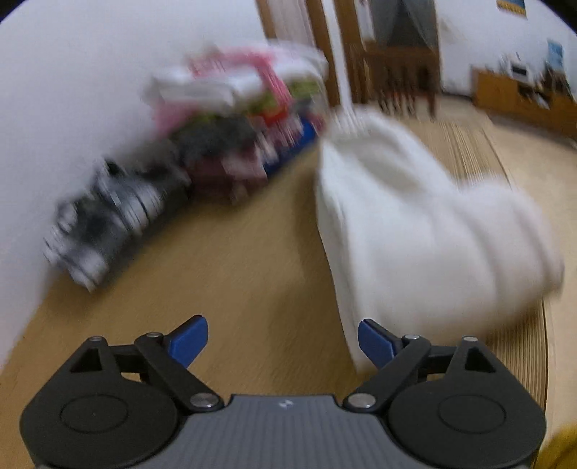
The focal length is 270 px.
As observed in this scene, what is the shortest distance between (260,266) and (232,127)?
24.5cm

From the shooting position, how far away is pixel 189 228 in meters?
0.44

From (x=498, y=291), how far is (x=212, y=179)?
1.499ft

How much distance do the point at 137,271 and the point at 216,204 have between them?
0.604ft

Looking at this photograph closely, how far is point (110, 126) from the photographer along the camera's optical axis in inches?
19.11

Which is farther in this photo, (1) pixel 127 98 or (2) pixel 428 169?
(1) pixel 127 98

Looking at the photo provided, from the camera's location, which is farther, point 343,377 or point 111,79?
point 111,79

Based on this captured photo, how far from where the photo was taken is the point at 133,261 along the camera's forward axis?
1.358 feet

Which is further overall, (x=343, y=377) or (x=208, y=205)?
(x=208, y=205)

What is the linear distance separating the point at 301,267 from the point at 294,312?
0.204 ft

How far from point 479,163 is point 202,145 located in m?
0.52

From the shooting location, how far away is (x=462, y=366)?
0.07 m

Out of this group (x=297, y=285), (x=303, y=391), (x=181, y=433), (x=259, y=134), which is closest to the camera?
(x=181, y=433)

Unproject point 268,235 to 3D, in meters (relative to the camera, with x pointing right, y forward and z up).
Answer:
(-0.027, 0.379, 0.025)

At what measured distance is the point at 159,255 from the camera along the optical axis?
40.7 cm

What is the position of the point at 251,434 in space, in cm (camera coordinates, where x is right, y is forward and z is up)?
(-0.8, 4.7, -3.8)

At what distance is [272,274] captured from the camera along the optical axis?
32.7 centimetres

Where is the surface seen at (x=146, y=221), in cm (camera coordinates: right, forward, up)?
(-24.9, 42.6, 5.6)

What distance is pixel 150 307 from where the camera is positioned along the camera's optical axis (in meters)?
0.33

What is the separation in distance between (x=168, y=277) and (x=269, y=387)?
0.23m

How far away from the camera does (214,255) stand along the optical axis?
37.6 centimetres

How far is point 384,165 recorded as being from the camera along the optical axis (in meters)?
0.35

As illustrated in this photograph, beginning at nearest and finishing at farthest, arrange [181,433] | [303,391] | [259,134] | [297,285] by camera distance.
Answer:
1. [181,433]
2. [303,391]
3. [297,285]
4. [259,134]
